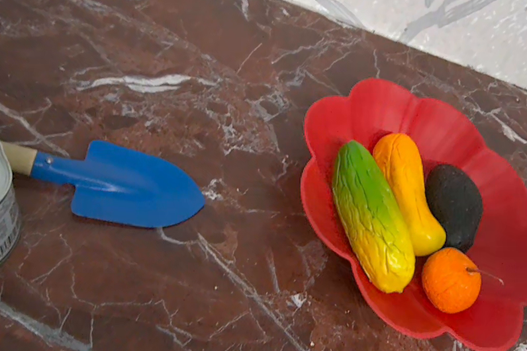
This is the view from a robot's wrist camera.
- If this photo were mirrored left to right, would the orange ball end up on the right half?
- no
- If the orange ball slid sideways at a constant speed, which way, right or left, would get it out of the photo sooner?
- right
